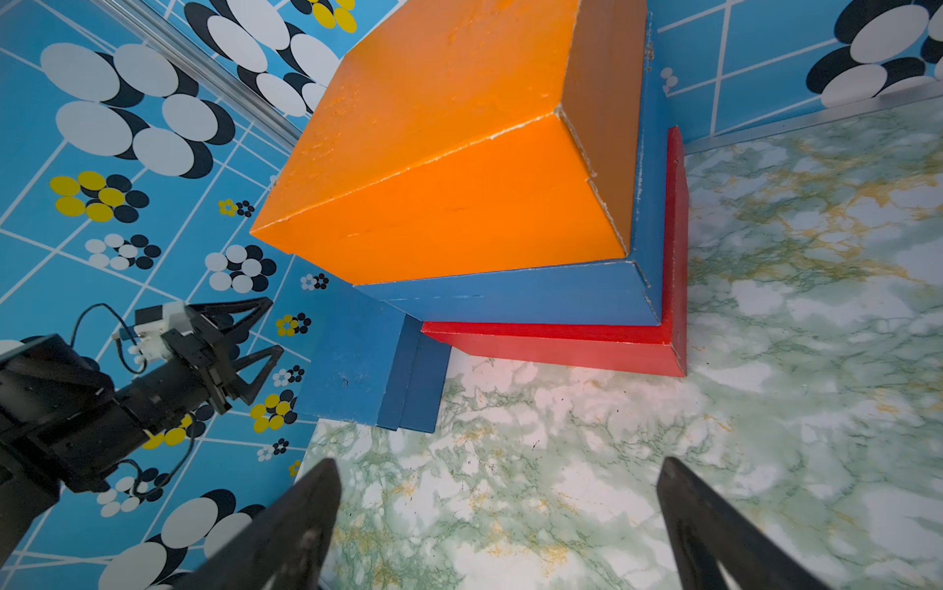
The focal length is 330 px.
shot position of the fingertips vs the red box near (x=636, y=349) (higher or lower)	lower
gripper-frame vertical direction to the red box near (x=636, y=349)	down
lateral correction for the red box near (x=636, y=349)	14.0 centimetres to the right
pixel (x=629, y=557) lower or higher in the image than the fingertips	lower
